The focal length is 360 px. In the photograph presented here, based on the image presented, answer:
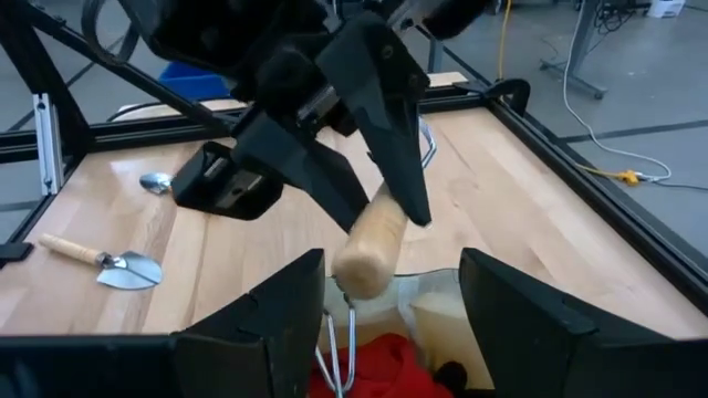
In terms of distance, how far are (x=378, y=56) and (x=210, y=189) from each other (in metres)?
0.109

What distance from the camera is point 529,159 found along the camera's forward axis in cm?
55.1

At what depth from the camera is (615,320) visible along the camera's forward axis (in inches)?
2.46

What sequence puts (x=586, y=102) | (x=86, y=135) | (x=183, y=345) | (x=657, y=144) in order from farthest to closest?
(x=586, y=102) > (x=657, y=144) > (x=86, y=135) > (x=183, y=345)

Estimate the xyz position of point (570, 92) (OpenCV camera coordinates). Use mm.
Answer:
(1641, -825, 2697)

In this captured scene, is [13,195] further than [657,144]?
No

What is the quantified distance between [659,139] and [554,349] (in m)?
2.806

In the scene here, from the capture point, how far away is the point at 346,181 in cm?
16.7

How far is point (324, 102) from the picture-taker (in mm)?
174

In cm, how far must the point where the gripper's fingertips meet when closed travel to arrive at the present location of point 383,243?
0.6

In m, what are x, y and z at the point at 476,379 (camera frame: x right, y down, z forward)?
(0.079, 0.117, 0.231)

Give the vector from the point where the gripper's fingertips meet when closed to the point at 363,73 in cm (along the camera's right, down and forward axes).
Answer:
(-0.7, -6.8, 3.1)

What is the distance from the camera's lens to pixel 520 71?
9.996 ft

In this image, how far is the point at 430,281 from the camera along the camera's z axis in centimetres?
22.0

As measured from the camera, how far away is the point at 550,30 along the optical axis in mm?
3914

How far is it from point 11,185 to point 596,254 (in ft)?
2.701

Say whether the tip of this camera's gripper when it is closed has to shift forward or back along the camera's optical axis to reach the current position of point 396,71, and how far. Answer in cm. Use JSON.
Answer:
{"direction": "forward", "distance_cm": 4.3}

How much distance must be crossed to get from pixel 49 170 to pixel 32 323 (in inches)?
10.95

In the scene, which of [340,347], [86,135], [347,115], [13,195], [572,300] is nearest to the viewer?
[572,300]

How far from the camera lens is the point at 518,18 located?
4313mm

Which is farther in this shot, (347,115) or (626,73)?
(626,73)

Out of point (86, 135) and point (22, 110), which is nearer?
point (86, 135)

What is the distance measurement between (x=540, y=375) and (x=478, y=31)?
446.9 cm

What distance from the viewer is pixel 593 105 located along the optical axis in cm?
252.6

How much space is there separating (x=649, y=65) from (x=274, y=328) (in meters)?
4.079

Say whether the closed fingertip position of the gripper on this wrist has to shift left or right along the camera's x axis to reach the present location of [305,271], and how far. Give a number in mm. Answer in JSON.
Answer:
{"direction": "left", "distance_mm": 22}

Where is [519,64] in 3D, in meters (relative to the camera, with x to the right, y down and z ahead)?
(1.465, -1.210, 3.158)
